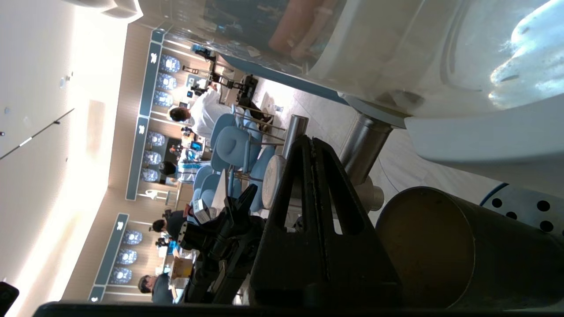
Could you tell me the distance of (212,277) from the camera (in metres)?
0.773

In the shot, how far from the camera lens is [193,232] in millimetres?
696

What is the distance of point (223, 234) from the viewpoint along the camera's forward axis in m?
0.695

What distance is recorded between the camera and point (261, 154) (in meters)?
2.840

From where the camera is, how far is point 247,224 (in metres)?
0.703

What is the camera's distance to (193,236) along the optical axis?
0.698m
